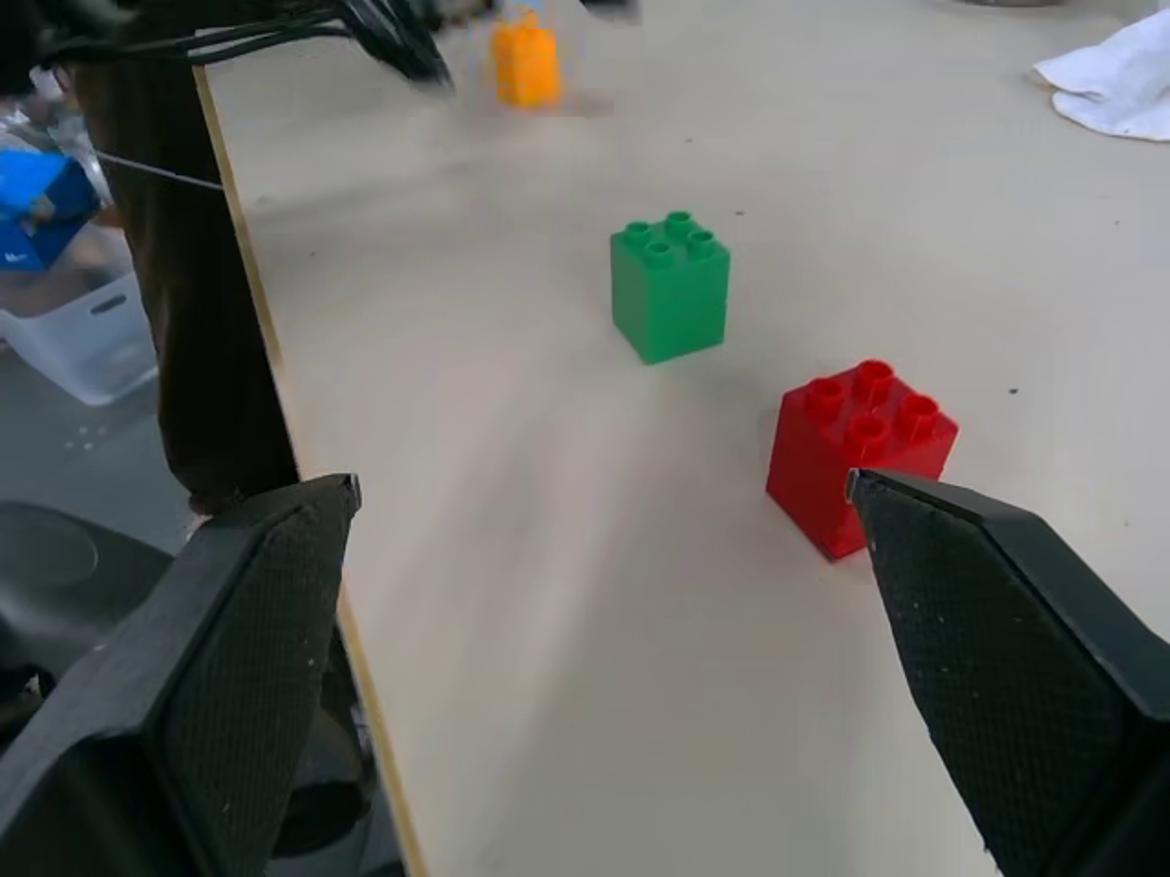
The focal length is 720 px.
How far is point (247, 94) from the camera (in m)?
0.505
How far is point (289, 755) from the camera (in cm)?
7.5
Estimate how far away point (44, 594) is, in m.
0.350
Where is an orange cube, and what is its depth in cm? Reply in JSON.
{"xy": [525, 61], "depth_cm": 43.1}
